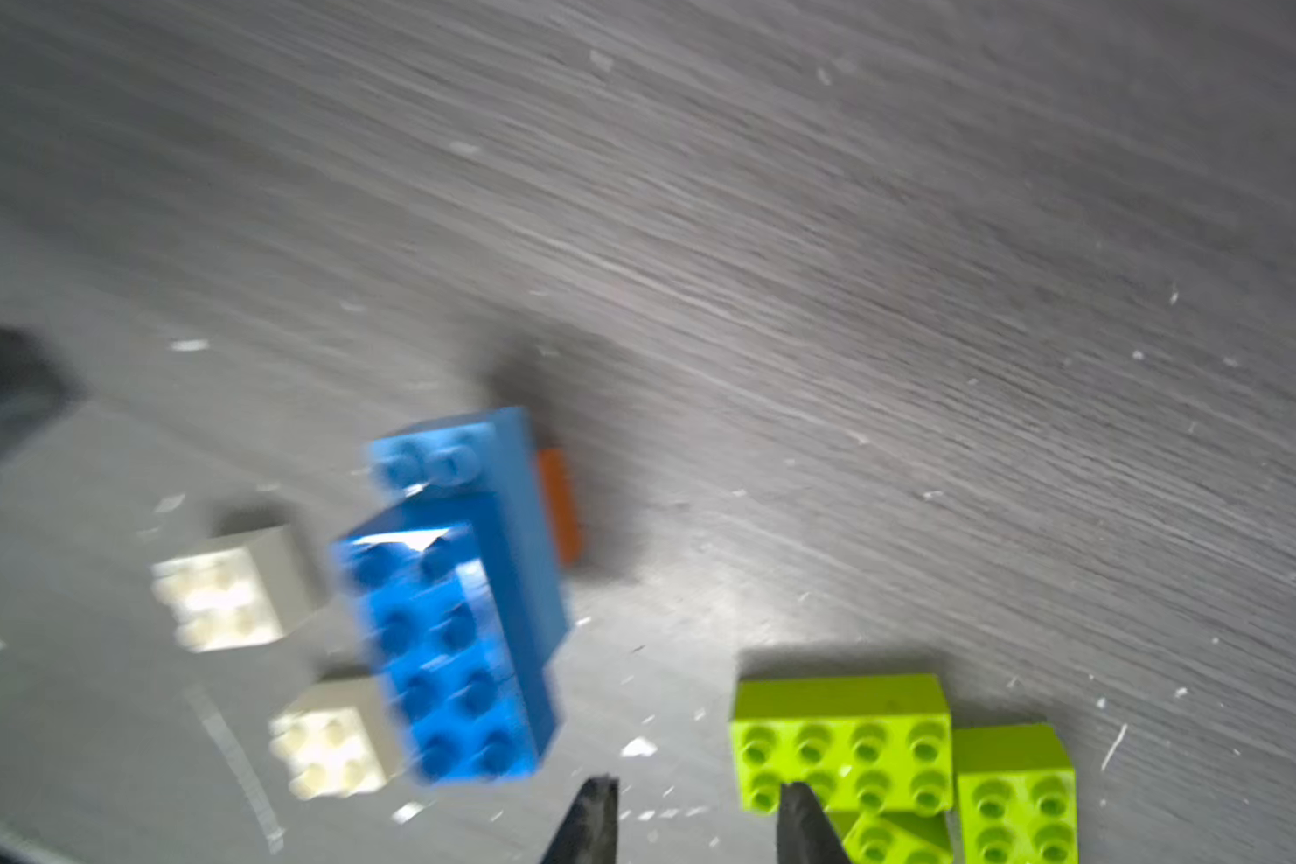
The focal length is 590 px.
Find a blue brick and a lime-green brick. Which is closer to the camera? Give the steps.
Blue brick: pixel (427, 562), depth ≈ 12.8 cm
Lime-green brick: pixel (1016, 781), depth ≈ 16.7 cm
Comparison: 12.8 < 16.7
Answer: blue brick
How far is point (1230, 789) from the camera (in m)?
0.18
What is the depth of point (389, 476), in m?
0.14
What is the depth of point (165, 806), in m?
0.25
